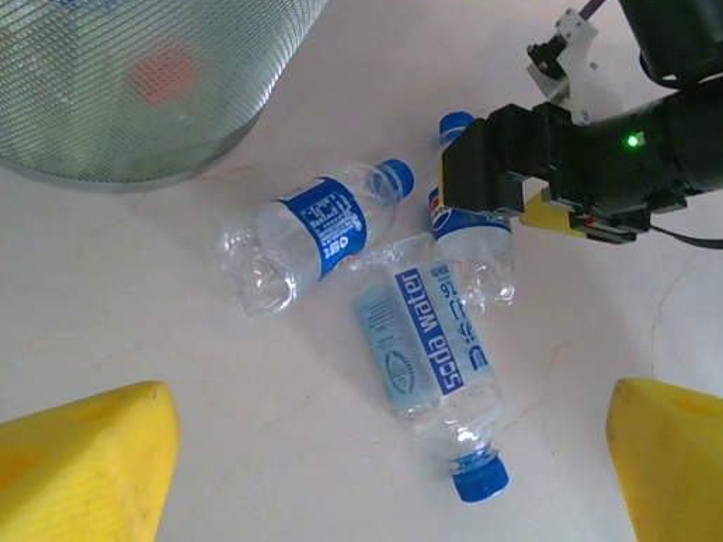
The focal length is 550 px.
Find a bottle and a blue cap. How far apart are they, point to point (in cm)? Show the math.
Bottle: at (280, 247), depth ≈ 30.8 cm
Blue cap: at (486, 479), depth ≈ 32.4 cm
Offset across the image ≈ 18.2 cm
Depth offset = 32.4 − 30.8 = 1.6 cm
Distance = √(offset across the image² + depth offset²) = √(18.2² + 1.6²) = 18.3 cm
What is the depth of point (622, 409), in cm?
8.9
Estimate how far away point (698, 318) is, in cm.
52.6
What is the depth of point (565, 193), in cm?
31.0
